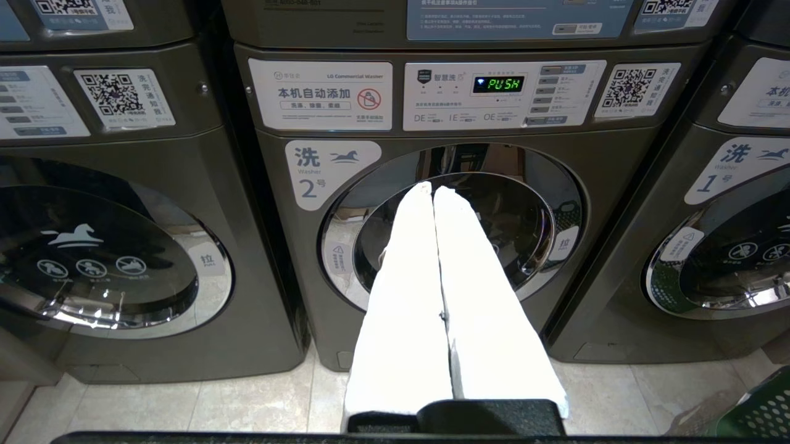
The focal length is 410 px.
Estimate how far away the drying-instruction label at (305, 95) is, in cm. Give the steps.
Real span ≈ 18.9 cm
Edges: (256, 94), (392, 97)
Span in the image = √((392 − 256)² + (97 − 94)²) = 136 px
Distance from the camera = focal length × real span ÷ span in the image = 410 × 18.9 ÷ 136 = 57.0 cm
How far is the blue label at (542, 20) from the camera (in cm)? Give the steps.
Real span ≈ 27.9 cm
Edges: (407, 20), (626, 20)
Span in the image = 626 − 407 = 219 px
Distance from the camera = focal length × real span ÷ span in the image = 410 × 27.9 ÷ 219 = 52.2 cm
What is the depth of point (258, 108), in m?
0.581
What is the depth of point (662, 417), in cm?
116.3
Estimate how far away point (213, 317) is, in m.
0.949
